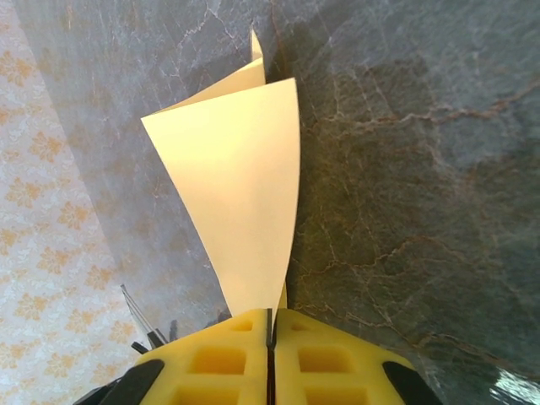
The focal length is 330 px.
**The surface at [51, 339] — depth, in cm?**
65.6 cm or so.

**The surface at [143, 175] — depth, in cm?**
I'd say 24.7 cm.

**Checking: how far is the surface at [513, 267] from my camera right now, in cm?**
Estimated at 6.1 cm.

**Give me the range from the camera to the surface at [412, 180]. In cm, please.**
7.2 cm from the camera.

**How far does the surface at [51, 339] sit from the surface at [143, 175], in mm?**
It's about 614 mm.

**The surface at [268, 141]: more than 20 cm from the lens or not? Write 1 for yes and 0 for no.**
0

